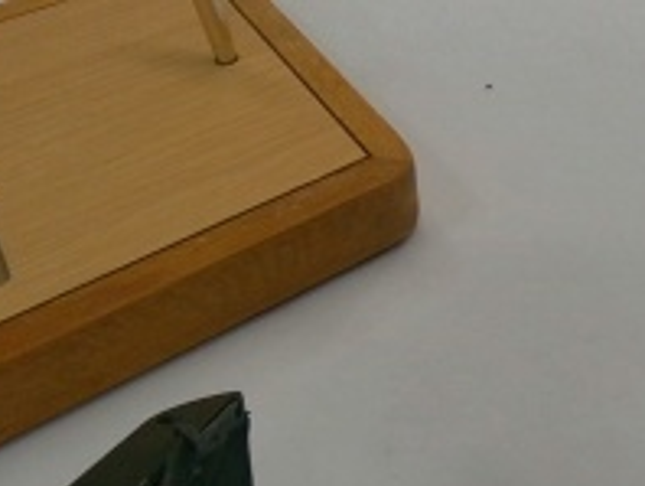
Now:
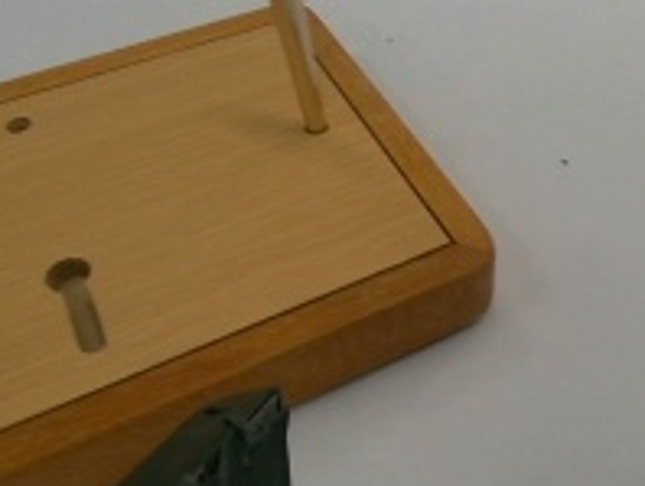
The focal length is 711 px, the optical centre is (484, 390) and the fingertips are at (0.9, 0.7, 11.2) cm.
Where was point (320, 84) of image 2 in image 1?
[229, 18]
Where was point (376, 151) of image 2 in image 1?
[288, 77]
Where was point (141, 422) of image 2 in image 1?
[49, 349]
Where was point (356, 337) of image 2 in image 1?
[275, 256]
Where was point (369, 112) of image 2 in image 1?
[281, 41]
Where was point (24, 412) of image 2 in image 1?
out of view
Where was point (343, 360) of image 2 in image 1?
[264, 282]
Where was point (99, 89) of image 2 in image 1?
out of view
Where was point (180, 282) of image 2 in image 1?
[88, 213]
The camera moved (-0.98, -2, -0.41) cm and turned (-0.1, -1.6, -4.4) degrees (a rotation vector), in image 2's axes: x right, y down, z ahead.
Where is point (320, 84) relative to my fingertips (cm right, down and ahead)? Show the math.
In image 1: (229, 18)
Lens distortion: small
Corrected for the turn = (229, 18) rotated by (0.1, 1.6, 4.4) degrees = (280, 2)
Shift in y = 2 - 84 = -82 px
Pixels from centre = 2 - 390 = -388 px
Depth = (focal length · move down - pixels from centre · move ahead) / shift = (711 · (-2) - (-388) · (-0.41)) / (-82) = (-1422 - 159.08) / (-82) = -1581.08 / (-82) = 19.3 cm
Right of the camera = (x - centre x) · depth / focal length = (320 - 484) · 19.3 / 711 = -4.5 cm
Down from the camera = (y - centre y) · depth / focal length = (84 - 390) · 19.3 / 711 = -8.3 cm
Offset = (right, down, depth) - fingertips = (-4.5, -8.3, 19.3) - (0.9, 0.7, 11.2) = (-5.4, -9.0, 8.1) cm
Between the fingers? no
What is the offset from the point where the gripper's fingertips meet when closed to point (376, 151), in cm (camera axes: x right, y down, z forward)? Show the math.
In image 1: (288, 77)
Lens distortion: small
Corrected for the turn = (288, 77) rotated by (0.1, 1.6, 4.4) degrees = (333, 64)
Shift in y = 64 - 151 = -87 px
Pixels from centre = 64 - 390 = -326 px
Depth = (focal length · move down - pixels from centre · move ahead) / shift = (711 · (-2) - (-326) · (-0.41)) / (-87) = (-1422 - 133.66) / (-87) = -1555.66 / (-87) = 17.9 cm
Right of the camera = (x - centre x) · depth / focal length = (376 - 484) · 17.9 / 711 = -2.7 cm
Down from the camera = (y - centre y) · depth / focal length = (151 - 390) · 17.9 / 711 = -6.0 cm
Offset = (right, down, depth) - fingertips = (-2.7, -6.0, 17.9) - (0.9, 0.7, 11.2) = (-3.6, -6.7, 6.7) cm
Between the fingers? no
